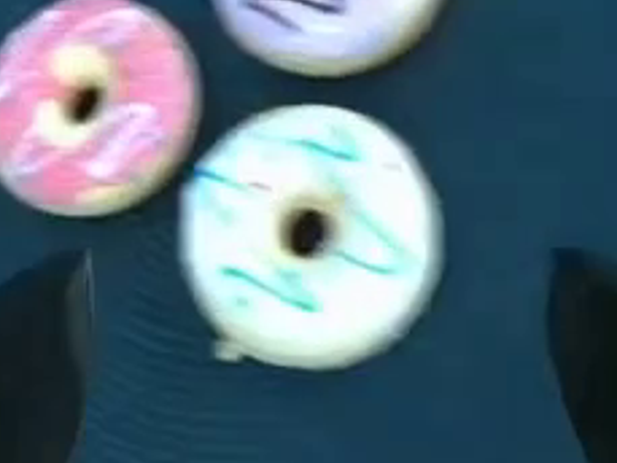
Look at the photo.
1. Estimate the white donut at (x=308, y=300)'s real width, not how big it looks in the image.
81 mm.
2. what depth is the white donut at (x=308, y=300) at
263 mm.
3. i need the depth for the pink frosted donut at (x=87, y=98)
322 mm.
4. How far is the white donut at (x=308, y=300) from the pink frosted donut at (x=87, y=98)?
116 mm.
